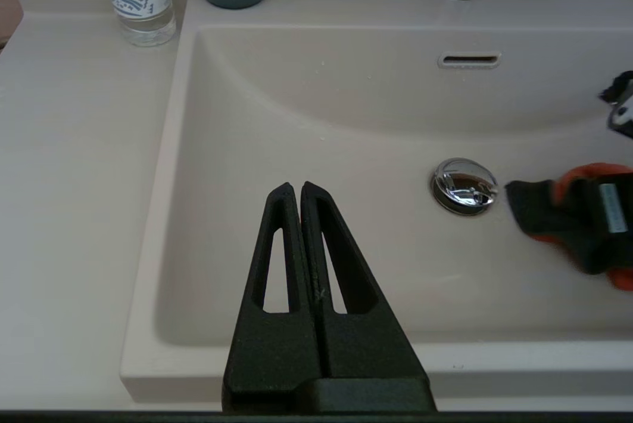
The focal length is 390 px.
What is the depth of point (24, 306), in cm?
32.2
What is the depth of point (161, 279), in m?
0.24
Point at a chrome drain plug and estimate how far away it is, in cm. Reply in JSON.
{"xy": [464, 186], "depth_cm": 43.5}
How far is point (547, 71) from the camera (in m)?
0.44
